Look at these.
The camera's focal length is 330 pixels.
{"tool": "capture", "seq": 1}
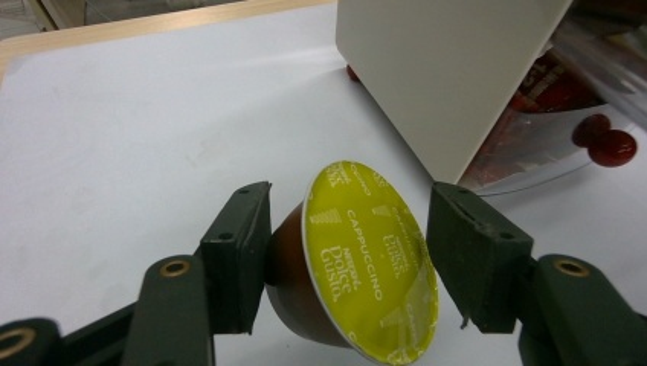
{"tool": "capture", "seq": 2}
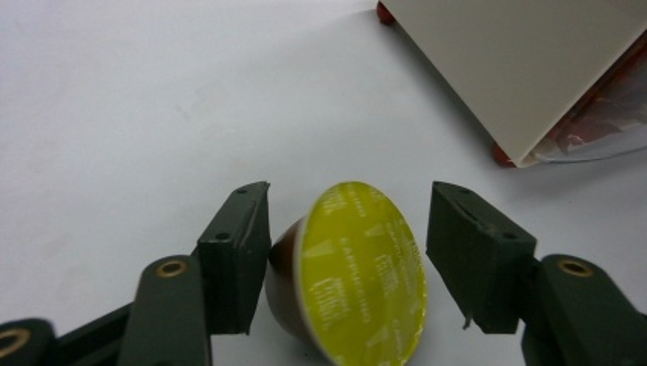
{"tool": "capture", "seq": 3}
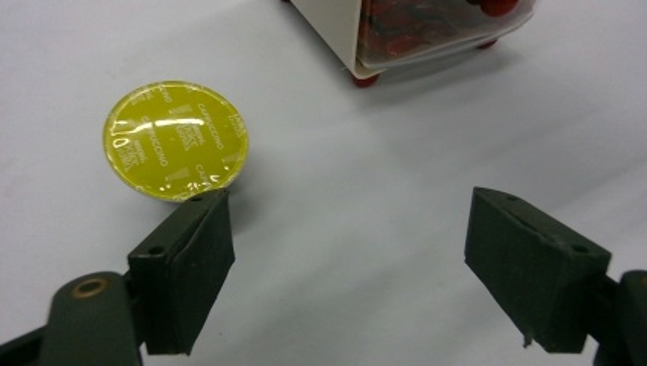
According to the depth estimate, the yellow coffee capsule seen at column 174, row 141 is thirteen centimetres from the camera.
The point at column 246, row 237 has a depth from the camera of fourteen centimetres.
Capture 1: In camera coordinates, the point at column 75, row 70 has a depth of twenty-six centimetres.
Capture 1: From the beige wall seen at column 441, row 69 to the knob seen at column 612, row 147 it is nine centimetres.
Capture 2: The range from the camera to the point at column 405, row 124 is seventeen centimetres.
